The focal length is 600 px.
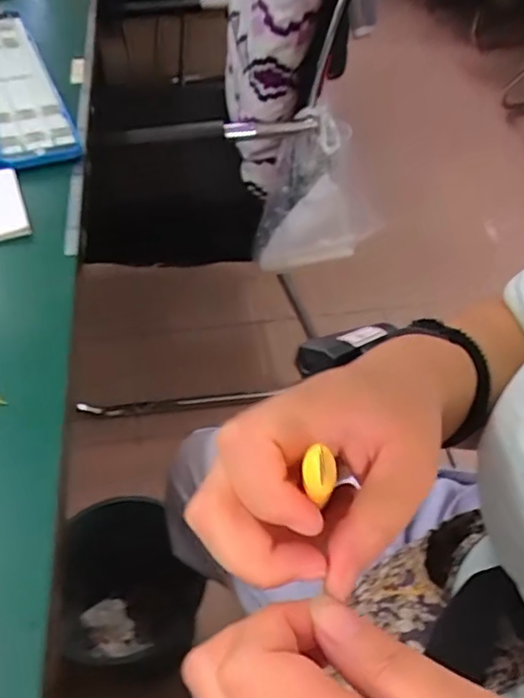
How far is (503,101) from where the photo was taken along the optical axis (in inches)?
75.61

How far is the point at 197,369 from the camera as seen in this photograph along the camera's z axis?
141.8 cm

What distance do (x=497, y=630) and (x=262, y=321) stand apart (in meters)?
1.114

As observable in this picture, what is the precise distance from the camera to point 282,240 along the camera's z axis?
960 millimetres

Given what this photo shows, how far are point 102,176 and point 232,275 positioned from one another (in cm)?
55.2

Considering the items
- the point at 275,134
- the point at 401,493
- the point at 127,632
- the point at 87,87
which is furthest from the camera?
the point at 127,632

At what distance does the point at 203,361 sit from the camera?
141.2 cm

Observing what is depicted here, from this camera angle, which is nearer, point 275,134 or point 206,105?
point 275,134

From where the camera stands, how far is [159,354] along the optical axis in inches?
54.30

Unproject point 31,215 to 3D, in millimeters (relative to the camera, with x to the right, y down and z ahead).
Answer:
(-258, -149, 683)

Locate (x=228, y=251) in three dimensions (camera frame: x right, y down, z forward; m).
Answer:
(-0.056, -0.163, 1.012)

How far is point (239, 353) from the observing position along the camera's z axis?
143.0 cm

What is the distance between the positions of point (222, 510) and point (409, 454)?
73 mm

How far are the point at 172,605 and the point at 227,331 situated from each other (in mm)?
657

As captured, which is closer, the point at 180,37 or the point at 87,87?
the point at 87,87

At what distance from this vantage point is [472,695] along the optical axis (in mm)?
161

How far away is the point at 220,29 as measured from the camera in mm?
1741

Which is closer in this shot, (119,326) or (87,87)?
(87,87)

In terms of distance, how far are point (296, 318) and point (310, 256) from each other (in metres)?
0.393

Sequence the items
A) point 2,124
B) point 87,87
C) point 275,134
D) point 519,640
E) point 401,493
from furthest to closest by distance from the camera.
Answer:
point 275,134, point 87,87, point 2,124, point 519,640, point 401,493

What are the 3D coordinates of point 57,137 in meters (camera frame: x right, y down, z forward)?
(-0.225, -0.231, 0.671)

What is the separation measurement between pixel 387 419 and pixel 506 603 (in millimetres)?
183

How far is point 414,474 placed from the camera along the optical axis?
8.31 inches
